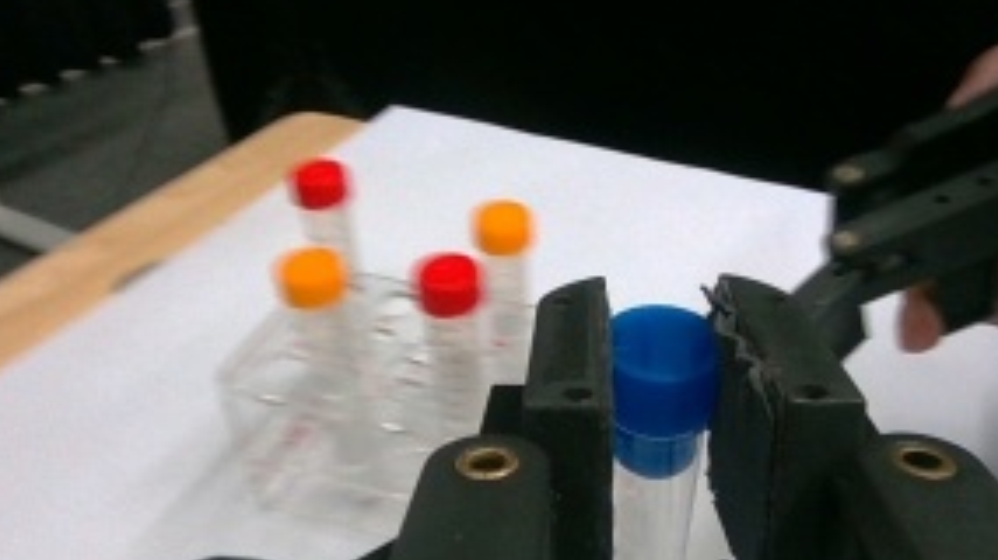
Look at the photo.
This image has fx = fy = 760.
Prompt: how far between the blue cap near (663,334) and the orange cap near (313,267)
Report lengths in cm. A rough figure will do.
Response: 18

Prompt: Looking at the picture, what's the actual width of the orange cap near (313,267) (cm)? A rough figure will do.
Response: 2

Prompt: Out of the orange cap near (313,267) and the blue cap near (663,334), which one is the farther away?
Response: orange cap

